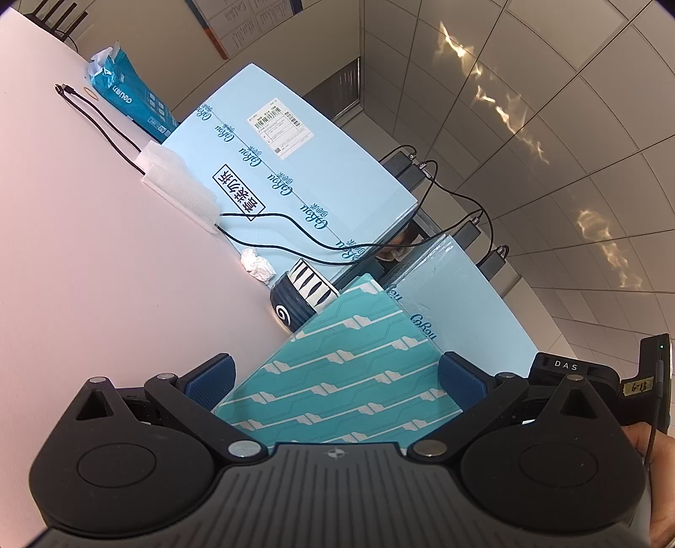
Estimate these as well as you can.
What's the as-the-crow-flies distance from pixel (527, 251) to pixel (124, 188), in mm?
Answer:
Roughly 4061 millimetres.
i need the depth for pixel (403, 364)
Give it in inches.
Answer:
Roughly 5.9 inches.
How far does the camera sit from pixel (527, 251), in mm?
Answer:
Roughly 3396 millimetres.
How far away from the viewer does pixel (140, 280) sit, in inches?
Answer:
Roughly 8.0 inches.
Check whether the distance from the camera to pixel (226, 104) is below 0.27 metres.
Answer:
No.
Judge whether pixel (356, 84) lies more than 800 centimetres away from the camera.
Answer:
No.
